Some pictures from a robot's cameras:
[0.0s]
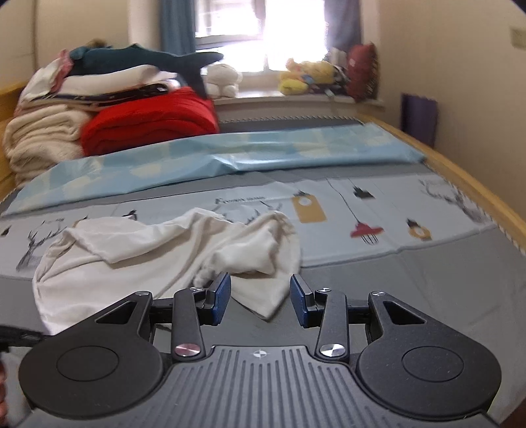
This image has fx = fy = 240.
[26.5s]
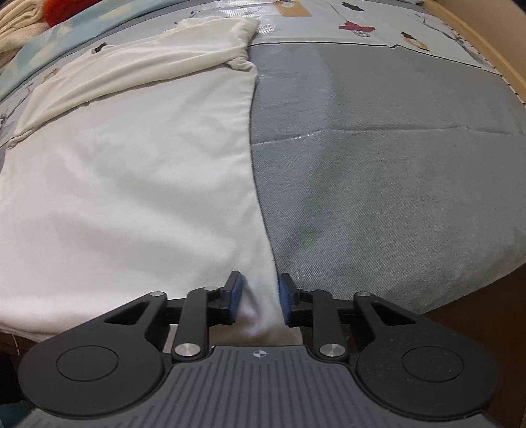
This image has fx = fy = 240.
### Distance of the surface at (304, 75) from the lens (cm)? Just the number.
26.2

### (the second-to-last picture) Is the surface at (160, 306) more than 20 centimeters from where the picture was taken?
no

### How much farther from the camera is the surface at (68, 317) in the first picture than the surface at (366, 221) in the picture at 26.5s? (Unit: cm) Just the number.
10.7

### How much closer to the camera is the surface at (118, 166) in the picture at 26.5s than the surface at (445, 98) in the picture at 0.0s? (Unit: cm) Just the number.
67.5

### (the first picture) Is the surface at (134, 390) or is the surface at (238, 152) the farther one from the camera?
surface at (238, 152)

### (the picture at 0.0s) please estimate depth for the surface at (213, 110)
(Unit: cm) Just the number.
103.5

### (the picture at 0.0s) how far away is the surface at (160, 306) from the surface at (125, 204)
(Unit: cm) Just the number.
66.1

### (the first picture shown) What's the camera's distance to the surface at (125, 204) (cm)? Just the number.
63.8

